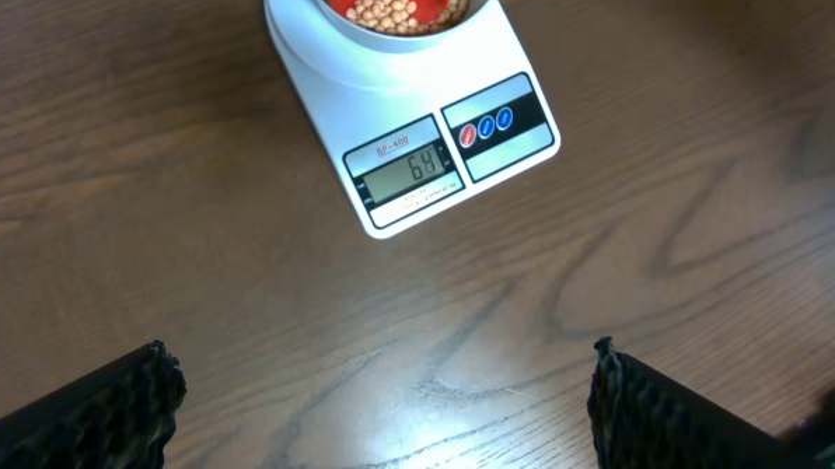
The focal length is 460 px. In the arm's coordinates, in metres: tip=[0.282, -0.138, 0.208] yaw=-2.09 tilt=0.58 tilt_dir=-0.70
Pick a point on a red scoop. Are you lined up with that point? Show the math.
Red scoop: pixel (435, 0)
Spot straight below the gripper: (352, 302)
Offset right in the picture ≈ 0.045 m
Offset up in the picture ≈ 0.183 m
Picture right, in the arm's axes = (cos(yaw), sin(yaw)) = (cos(-2.09), sin(-2.09)) = (-0.496, -0.868)
Picture up, in the arm's axes = (-sin(yaw), cos(yaw)) = (0.868, -0.496)
Move = offset right × picture right + offset up × picture up = 0.045 × (-0.496, -0.868) + 0.183 × (0.868, -0.496) = (0.137, -0.130) m
New position = tip + move = (0.282, -0.138) + (0.137, -0.130) = (0.419, -0.268) m
Length of the move = √(0.137² + (-0.130)²) = 0.189 m
Lined up (within 0.02 m)? 0.189 ≥ 0.02, so no
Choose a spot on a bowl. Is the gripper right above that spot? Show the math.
Bowl: pixel (376, 42)
Spot straight below the gripper: (352, 302)
Offset right in the picture ≈ 0.008 m
Offset up in the picture ≈ 0.145 m
Picture right, in the arm's axes = (cos(yaw), sin(yaw)) = (cos(-2.09), sin(-2.09)) = (-0.496, -0.868)
Picture up, in the arm's axes = (-sin(yaw), cos(yaw)) = (0.868, -0.496)
Move = offset right × picture right + offset up × picture up = 0.008 × (-0.496, -0.868) + 0.145 × (0.868, -0.496) = (0.122, -0.079) m
New position = tip + move = (0.282, -0.138) + (0.122, -0.079) = (0.404, -0.217) m
Length of the move = √(0.122² + (-0.079)²) = 0.145 m
Lined up (within 0.02 m)? 0.145 ≥ 0.02, so no
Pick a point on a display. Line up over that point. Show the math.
Display: pixel (416, 167)
Spot straight below the gripper: (352, 302)
Offset right in the picture ≈ 0.040 m
Offset up in the picture ≈ 0.090 m
Picture right, in the arm's axes = (cos(yaw), sin(yaw)) = (cos(-2.09), sin(-2.09)) = (-0.496, -0.868)
Picture up, in the arm's axes = (-sin(yaw), cos(yaw)) = (0.868, -0.496)
Move = offset right × picture right + offset up × picture up = 0.040 × (-0.496, -0.868) + 0.090 × (0.868, -0.496) = (0.058, -0.079) m
New position = tip + move = (0.282, -0.138) + (0.058, -0.079) = (0.340, -0.217) m
Length of the move = √(0.058² + (-0.079)²) = 0.098 m
Lined up before the move (within 0.02 m)? 0.098 ≥ 0.02, so no
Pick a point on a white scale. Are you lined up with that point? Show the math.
White scale: pixel (432, 116)
Spot straight below the gripper: (352, 302)
Offset right in the picture ≈ 0.050 m
Offset up in the picture ≈ 0.123 m
Picture right, in the arm's axes = (cos(yaw), sin(yaw)) = (cos(-2.09), sin(-2.09)) = (-0.496, -0.868)
Picture up, in the arm's axes = (-sin(yaw), cos(yaw)) = (0.868, -0.496)
Move = offset right × picture right + offset up × picture up = 0.050 × (-0.496, -0.868) + 0.123 × (0.868, -0.496) = (0.082, -0.104) m
New position = tip + move = (0.282, -0.138) + (0.082, -0.104) = (0.364, -0.242) m
Length of the move = √(0.082² + (-0.104)²) = 0.132 m
Lined up (within 0.02 m)? 0.132 ≥ 0.02, so no
